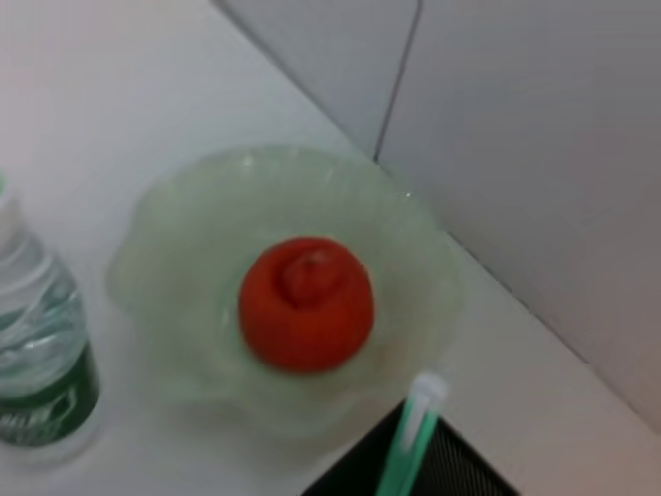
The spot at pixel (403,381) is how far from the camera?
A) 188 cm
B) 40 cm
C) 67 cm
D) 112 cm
B) 40 cm
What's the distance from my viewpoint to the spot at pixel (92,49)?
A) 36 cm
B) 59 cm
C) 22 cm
B) 59 cm
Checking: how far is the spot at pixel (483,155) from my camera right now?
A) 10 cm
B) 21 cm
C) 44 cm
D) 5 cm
C) 44 cm
